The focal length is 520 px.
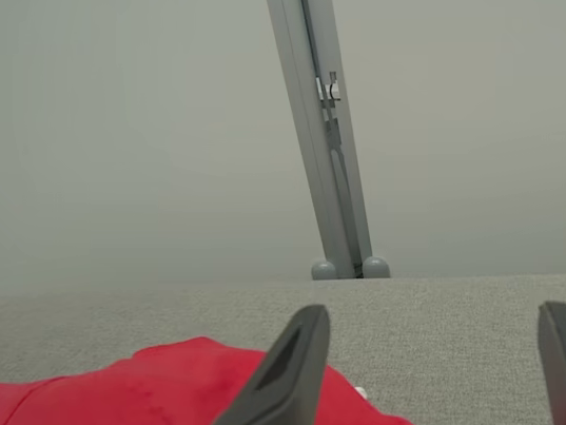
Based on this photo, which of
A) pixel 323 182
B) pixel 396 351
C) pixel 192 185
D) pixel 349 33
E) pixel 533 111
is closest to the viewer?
pixel 396 351

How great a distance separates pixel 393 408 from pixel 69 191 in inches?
28.72

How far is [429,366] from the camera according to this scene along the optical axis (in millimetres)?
319

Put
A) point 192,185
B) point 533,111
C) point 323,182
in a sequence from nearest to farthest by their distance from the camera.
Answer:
point 533,111
point 323,182
point 192,185

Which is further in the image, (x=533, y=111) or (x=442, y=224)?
(x=442, y=224)

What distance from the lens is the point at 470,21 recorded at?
59.4 cm

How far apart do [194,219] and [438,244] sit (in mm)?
365

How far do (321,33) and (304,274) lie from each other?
343 millimetres

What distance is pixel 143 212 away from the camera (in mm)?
868

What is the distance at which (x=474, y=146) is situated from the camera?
647mm

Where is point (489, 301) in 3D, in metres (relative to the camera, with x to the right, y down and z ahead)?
(0.160, 0.069, 0.388)

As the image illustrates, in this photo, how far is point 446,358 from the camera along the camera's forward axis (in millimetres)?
324

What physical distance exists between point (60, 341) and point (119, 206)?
16.98 inches

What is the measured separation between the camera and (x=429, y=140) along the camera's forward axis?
66.8cm

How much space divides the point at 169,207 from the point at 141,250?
0.102 meters

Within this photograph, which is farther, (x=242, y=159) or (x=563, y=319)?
(x=242, y=159)

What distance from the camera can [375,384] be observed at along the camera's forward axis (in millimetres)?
314

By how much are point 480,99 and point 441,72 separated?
0.058 m

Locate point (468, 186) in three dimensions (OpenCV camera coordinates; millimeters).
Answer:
(242, -38, 670)

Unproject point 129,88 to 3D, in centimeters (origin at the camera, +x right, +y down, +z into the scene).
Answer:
(-19.5, -16.0, 78.7)

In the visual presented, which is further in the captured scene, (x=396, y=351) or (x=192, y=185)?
(x=192, y=185)

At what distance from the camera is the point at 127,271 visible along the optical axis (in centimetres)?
93.1

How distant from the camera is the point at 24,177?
0.918m
